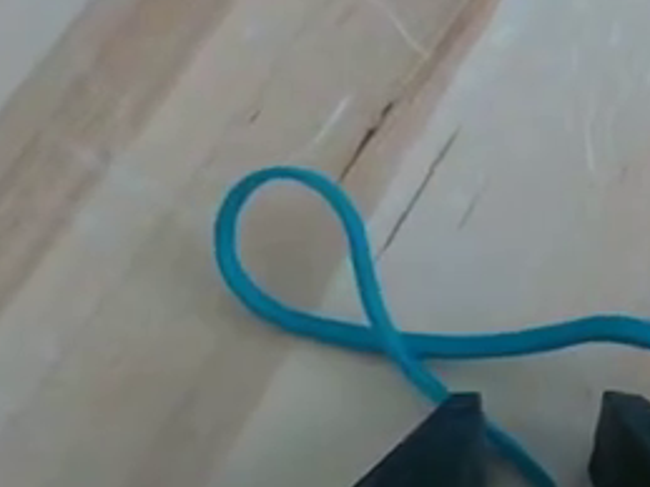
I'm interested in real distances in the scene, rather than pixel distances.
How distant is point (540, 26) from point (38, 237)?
72 millimetres

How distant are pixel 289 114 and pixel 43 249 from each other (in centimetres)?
3.6

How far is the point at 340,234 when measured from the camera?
0.348ft

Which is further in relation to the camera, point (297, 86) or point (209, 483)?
point (297, 86)

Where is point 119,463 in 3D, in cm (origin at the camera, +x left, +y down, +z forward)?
(2.4, 2.6, 10.0)

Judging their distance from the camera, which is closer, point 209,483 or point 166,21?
point 209,483

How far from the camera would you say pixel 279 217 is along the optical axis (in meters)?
0.109

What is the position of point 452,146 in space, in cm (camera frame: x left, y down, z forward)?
(-1.7, -1.3, 10.6)

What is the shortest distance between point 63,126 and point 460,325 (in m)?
0.063

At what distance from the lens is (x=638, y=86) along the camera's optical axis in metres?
0.103

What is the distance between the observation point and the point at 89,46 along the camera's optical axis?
0.422 feet

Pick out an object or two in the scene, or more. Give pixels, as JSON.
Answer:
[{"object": "teal rubber band", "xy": [402, 345]}]

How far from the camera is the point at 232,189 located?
0.361 feet

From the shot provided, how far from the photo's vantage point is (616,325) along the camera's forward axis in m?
0.091

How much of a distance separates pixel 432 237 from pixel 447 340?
13mm

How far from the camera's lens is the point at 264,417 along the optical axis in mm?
99

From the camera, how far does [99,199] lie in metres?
0.115
